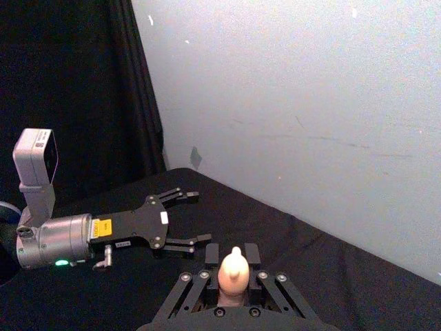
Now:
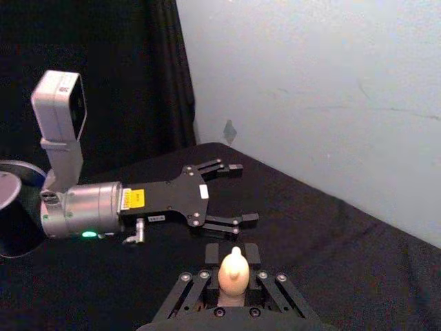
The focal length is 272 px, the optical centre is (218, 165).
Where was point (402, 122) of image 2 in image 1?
[331, 148]
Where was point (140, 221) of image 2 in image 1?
[108, 247]
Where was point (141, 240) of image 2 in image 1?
[109, 264]
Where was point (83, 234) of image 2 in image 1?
[56, 263]
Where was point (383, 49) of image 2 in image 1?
[310, 90]
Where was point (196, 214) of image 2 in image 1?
[157, 238]
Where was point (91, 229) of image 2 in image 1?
[63, 258]
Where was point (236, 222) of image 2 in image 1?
[191, 242]
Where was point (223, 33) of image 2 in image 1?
[184, 70]
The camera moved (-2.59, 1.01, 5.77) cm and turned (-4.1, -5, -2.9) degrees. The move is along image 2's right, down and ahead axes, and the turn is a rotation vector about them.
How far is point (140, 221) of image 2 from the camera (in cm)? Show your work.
Same point in image 1: (108, 247)
Lens distortion: small
Corrected for the turn = (108, 247) rotated by (4.1, 5, 2.9) degrees = (133, 219)
Parallax in x = 133 − 140 = -7 px, too small to triangulate
Depth by eye ≈ 29.0 cm
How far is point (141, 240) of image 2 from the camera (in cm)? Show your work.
Same point in image 1: (109, 264)
Lens distortion: small
Corrected for the turn = (109, 264) rotated by (4.1, 5, 2.9) degrees = (134, 235)
Parallax in x = 134 − 141 = -7 px, too small to triangulate
Depth by eye ≈ 27.4 cm
